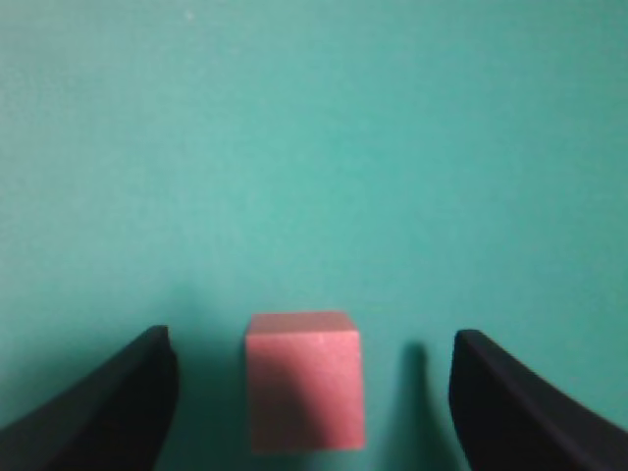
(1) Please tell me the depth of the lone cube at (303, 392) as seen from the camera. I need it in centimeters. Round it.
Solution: approximately 12 cm
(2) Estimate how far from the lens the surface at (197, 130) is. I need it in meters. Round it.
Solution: approximately 0.15 m
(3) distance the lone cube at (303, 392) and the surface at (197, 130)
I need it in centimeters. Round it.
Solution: approximately 8 cm
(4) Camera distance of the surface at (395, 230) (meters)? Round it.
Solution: approximately 0.15 m
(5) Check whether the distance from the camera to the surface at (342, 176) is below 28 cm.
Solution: yes
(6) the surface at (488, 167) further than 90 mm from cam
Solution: yes
